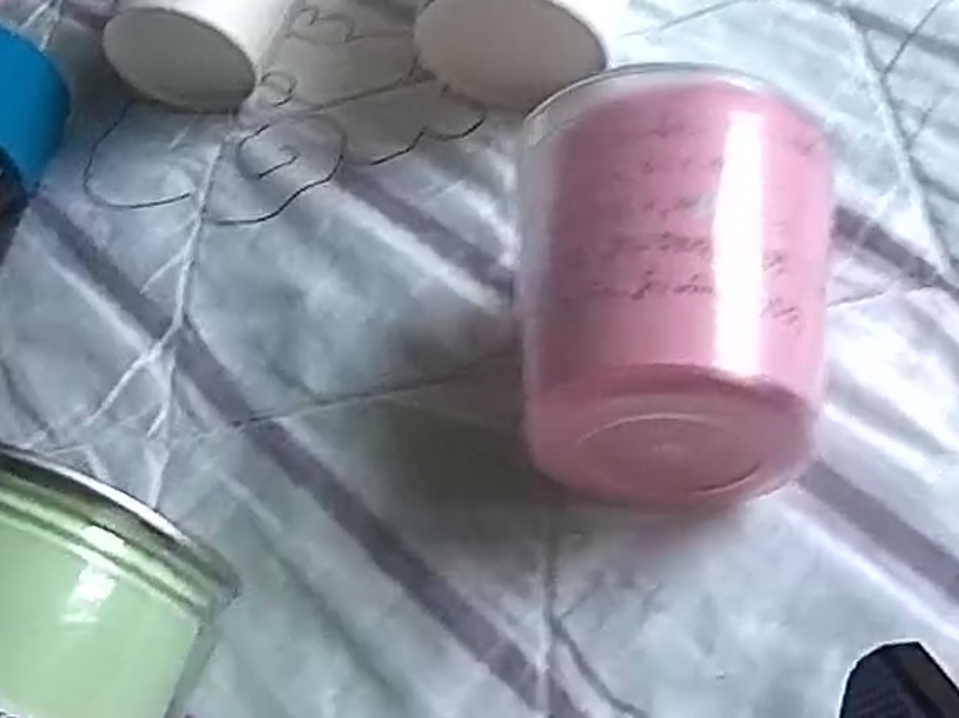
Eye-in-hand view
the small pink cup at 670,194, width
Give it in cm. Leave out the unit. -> 5.7
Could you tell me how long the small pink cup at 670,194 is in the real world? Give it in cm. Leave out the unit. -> 8.3
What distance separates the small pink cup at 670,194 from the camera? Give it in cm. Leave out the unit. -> 17.5
